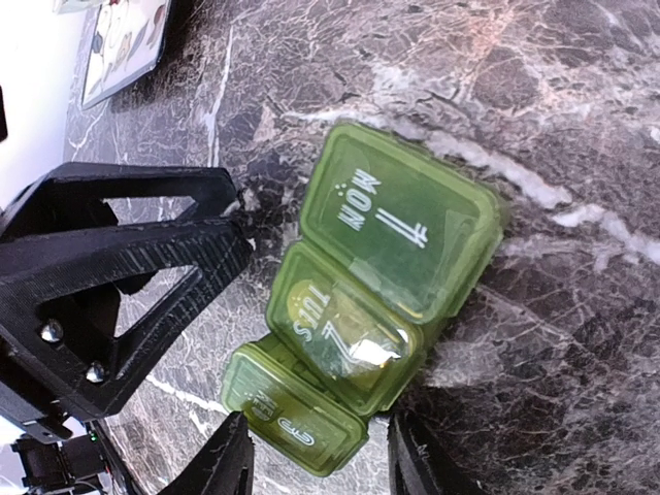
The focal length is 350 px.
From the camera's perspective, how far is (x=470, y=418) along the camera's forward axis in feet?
0.266

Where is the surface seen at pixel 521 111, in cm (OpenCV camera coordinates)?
(4.7, -3.2, 6.9)

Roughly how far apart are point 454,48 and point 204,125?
0.117 m

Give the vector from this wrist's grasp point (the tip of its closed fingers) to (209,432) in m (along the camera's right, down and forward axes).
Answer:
(-0.062, 0.051, 0.079)

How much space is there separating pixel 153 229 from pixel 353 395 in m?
0.067

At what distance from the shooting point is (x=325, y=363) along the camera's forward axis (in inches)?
3.17

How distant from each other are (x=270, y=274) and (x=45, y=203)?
9.6 centimetres

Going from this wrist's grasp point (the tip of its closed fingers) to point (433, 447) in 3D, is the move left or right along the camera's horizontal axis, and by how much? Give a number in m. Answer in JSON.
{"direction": "right", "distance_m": 0.026}

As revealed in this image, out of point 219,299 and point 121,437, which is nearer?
point 219,299

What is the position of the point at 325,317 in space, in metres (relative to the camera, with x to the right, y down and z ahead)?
(0.001, 0.016, 0.079)

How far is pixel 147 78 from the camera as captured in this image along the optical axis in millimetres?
202

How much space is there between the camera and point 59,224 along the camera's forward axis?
11.8 cm

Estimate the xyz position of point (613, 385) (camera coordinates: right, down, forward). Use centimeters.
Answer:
(6.7, 3.1, 5.7)

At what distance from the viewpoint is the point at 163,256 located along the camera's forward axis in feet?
0.289

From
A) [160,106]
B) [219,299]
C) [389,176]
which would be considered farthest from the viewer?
[160,106]

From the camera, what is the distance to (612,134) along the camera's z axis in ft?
0.183

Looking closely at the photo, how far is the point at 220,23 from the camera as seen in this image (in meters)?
0.144

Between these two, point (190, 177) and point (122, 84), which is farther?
point (122, 84)

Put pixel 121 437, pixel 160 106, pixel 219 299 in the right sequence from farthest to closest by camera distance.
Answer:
pixel 121 437
pixel 160 106
pixel 219 299

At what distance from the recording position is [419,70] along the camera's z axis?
8.5 centimetres

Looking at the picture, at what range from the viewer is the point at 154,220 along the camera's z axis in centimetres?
19.4

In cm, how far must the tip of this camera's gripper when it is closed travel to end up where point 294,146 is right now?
9.0

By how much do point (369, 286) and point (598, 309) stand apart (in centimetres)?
5.3

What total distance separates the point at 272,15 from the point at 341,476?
0.590ft

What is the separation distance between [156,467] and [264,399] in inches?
10.36

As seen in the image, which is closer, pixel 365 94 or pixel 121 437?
pixel 365 94

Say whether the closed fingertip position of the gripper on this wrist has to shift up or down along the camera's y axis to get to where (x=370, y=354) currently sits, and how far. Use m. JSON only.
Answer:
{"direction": "up", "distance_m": 0.029}
